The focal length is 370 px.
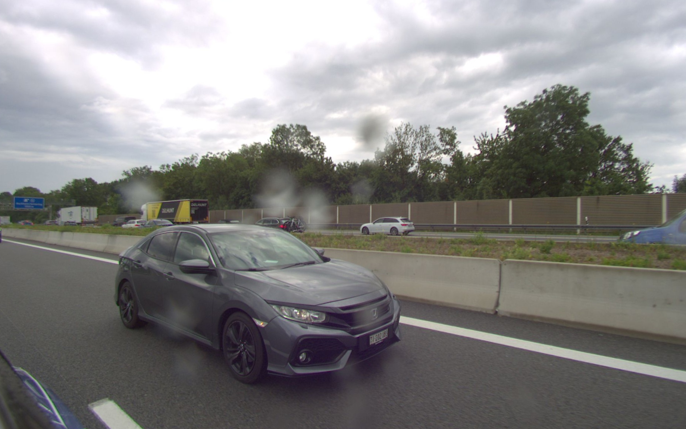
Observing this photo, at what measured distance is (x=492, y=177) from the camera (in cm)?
3660

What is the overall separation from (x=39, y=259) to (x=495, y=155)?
130 ft

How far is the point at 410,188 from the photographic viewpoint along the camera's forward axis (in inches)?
1945

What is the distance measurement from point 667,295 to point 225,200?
70.6 meters

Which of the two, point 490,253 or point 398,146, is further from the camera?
point 398,146

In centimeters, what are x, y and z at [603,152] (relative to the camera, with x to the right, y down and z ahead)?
(2463, -574, 3527)

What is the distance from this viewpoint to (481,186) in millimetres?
38618

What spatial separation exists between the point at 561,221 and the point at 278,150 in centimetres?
4270

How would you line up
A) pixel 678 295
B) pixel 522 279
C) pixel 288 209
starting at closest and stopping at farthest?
pixel 678 295
pixel 522 279
pixel 288 209

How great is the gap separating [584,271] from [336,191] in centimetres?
4641

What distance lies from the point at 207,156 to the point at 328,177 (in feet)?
90.7

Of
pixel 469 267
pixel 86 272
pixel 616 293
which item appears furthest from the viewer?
pixel 86 272

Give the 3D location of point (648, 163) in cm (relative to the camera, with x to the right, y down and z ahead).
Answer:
(2853, -466, 3470)

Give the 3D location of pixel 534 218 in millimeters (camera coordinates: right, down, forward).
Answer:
(15648, 291, 30443)

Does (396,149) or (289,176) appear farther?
(289,176)

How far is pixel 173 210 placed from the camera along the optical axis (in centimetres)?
5145

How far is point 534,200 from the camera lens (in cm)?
3045

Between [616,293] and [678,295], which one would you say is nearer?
[678,295]

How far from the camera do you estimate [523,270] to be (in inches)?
216

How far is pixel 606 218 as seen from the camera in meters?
27.3

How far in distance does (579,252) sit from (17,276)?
13843 mm

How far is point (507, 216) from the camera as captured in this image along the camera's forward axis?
31858 mm

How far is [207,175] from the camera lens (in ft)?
222
